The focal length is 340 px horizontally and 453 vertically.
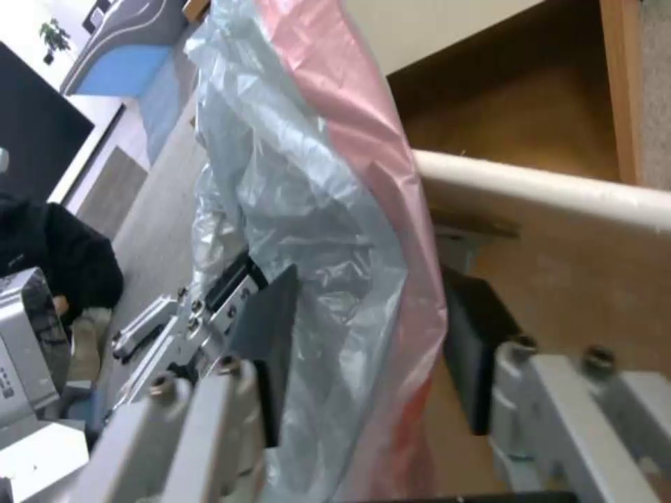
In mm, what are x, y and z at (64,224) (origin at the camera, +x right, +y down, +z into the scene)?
(-1114, -89, 1376)

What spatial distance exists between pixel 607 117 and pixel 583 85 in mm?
61

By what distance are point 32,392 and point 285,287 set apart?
0.387 ft

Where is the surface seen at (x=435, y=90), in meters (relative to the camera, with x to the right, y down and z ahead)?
(0.192, -0.241, 0.671)

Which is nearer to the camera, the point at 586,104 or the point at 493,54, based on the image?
the point at 586,104

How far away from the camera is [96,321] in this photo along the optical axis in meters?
1.42

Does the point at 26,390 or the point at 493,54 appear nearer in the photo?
the point at 26,390

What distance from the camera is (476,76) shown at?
24.23 inches

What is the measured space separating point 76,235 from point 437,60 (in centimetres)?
149.3

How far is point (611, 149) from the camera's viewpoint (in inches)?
16.38

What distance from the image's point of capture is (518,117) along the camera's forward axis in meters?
0.52

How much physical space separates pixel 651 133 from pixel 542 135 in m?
0.14

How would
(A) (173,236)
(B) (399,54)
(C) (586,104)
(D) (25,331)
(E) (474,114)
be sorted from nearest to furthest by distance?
1. (D) (25,331)
2. (B) (399,54)
3. (C) (586,104)
4. (E) (474,114)
5. (A) (173,236)

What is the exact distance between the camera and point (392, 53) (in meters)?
0.37

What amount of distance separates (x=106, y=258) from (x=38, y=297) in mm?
1619

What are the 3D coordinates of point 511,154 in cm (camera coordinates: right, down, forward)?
(25.7, -11.0, 50.3)

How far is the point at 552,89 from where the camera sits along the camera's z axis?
19.93 inches

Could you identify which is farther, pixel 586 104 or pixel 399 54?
pixel 586 104

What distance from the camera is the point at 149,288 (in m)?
1.42

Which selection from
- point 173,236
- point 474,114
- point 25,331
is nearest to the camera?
point 25,331

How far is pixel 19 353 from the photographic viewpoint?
13.8 centimetres

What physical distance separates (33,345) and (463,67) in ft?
2.27

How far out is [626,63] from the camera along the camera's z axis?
0.29 metres
